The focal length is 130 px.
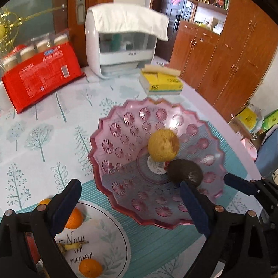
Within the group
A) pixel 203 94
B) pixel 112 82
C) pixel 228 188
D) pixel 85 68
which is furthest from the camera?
pixel 203 94

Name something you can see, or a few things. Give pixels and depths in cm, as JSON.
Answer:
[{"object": "yellow pear", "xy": [163, 145], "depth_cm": 24.4}, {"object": "yellow tissue pack", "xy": [161, 83], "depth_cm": 39.7}, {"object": "white appliance", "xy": [123, 42], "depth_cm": 36.9}, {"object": "white plate", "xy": [113, 235], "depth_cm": 18.8}, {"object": "pink scalloped plastic dish", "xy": [108, 162], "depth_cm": 22.4}, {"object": "dark avocado", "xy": [184, 171], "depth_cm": 22.0}]

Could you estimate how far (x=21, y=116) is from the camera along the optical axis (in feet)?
0.998

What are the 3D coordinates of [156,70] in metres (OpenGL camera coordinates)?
(0.060, 0.227, -0.393)

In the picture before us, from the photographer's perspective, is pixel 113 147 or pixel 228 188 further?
pixel 228 188

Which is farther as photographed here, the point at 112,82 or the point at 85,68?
the point at 85,68

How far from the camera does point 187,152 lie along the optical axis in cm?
29.6

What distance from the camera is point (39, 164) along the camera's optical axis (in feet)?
0.772

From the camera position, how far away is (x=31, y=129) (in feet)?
0.925

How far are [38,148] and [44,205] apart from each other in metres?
0.270

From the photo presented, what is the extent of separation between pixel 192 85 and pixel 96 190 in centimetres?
203.5

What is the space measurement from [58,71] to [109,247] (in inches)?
20.08

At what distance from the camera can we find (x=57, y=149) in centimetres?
26.6

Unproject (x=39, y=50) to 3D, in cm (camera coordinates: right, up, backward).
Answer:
(-31.7, 30.1, -26.4)

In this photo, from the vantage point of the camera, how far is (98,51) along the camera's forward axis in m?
0.341

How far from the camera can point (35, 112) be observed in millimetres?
320

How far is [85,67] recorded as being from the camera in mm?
502

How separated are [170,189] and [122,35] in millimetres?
481
